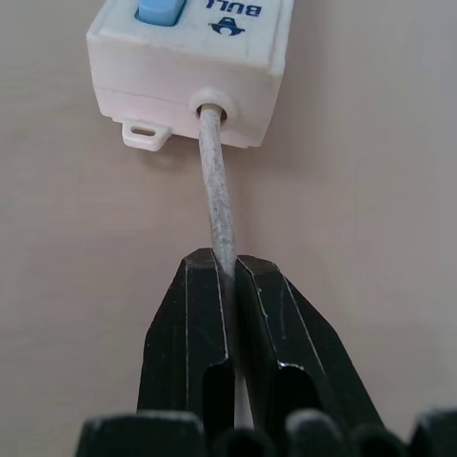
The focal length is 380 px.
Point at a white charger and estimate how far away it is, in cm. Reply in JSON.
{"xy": [167, 57], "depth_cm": 10.9}
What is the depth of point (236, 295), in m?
0.081
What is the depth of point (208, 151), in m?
0.111
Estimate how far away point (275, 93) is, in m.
0.113
